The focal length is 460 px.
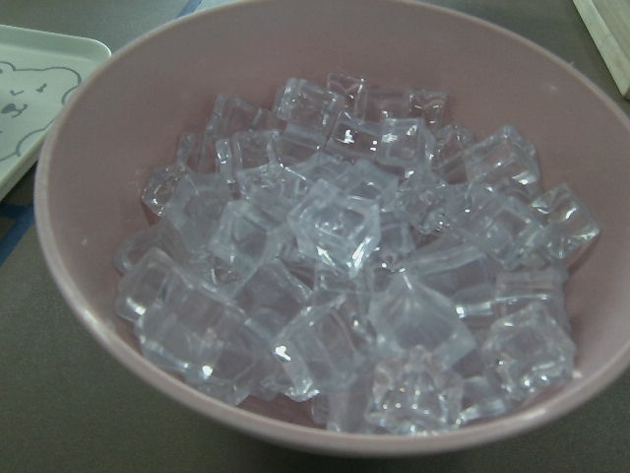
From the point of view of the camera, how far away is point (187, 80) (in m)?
0.205

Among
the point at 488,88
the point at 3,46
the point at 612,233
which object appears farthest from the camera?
the point at 3,46

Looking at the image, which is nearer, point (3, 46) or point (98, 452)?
point (98, 452)

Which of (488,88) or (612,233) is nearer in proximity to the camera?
(612,233)

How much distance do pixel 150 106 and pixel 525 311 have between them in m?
0.165

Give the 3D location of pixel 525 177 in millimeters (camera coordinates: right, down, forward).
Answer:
(93, -27, 203)

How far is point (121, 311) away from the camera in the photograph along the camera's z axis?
0.456 feet

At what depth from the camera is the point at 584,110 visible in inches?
7.33

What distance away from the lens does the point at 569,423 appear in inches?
7.73

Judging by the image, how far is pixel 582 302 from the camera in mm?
167

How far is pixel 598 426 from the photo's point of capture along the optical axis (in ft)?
0.643

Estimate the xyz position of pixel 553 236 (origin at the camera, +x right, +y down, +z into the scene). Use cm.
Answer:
(9.4, -0.1, 18.1)

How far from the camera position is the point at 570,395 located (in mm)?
106

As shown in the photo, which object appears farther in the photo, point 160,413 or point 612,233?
point 160,413

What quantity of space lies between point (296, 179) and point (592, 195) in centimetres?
11.9

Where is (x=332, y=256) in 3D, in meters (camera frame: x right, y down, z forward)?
(0.006, 0.006, 0.168)

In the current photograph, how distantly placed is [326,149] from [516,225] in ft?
0.296

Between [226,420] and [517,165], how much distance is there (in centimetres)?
16.6

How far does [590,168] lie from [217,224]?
15.2 cm

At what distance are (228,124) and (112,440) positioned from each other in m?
0.144

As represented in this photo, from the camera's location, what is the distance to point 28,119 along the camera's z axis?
0.974 feet

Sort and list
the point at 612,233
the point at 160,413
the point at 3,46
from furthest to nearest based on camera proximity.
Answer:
the point at 3,46, the point at 160,413, the point at 612,233

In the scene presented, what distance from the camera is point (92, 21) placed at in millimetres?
374
